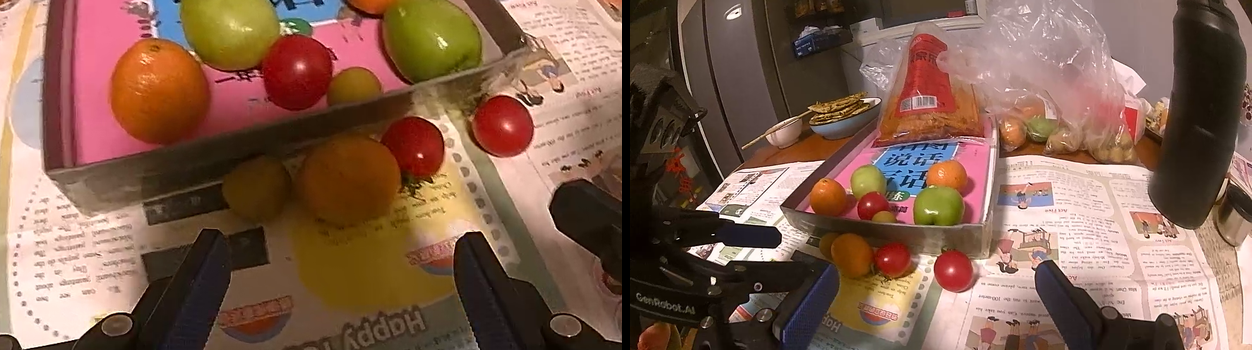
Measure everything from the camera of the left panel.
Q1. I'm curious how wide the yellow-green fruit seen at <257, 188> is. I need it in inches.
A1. around 1.1 inches

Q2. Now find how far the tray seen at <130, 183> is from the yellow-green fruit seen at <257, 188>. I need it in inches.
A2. around 2.0 inches

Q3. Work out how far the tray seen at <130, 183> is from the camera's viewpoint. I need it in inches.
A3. around 6.1 inches

